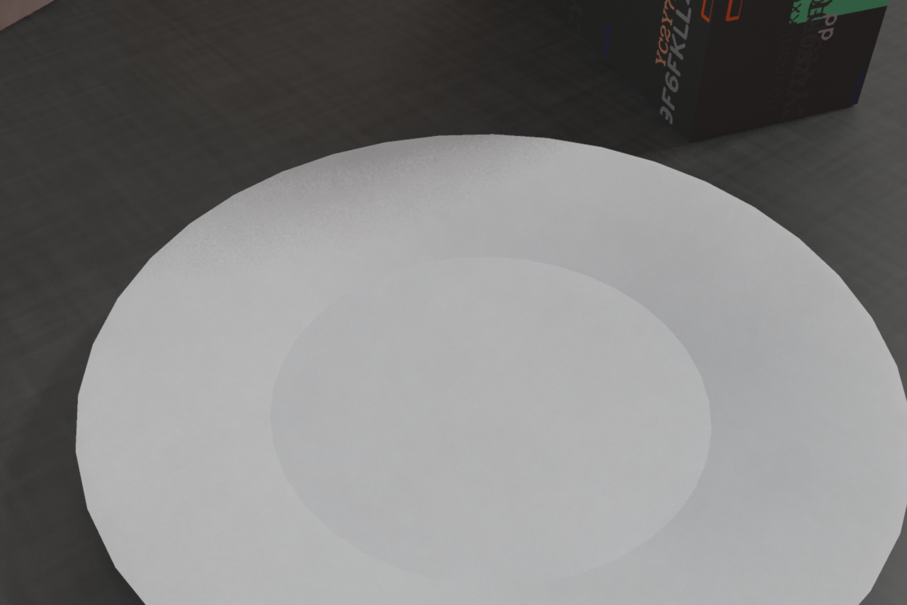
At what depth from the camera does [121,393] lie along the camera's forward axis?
206 millimetres

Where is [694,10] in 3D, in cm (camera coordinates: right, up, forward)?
(6.5, 7.8, 28.0)

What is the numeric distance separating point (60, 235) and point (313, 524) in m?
0.119

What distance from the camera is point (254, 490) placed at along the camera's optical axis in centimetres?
19.7

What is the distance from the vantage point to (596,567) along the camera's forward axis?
189mm

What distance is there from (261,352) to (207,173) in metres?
0.081

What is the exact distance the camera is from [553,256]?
25.3 centimetres

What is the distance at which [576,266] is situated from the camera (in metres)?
0.251

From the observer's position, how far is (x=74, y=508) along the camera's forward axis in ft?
0.666

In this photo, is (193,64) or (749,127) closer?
(749,127)

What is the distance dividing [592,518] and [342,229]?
9.6 cm

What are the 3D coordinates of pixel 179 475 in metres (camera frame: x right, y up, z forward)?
(-0.051, -0.032, 0.194)

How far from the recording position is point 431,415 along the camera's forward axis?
8.51 inches

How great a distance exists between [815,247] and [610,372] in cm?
7.6

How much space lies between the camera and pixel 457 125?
0.306 m

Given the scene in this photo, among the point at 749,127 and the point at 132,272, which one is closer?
the point at 132,272

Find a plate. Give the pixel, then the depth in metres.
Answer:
(492, 393), 0.221 metres

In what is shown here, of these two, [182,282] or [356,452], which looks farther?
[182,282]
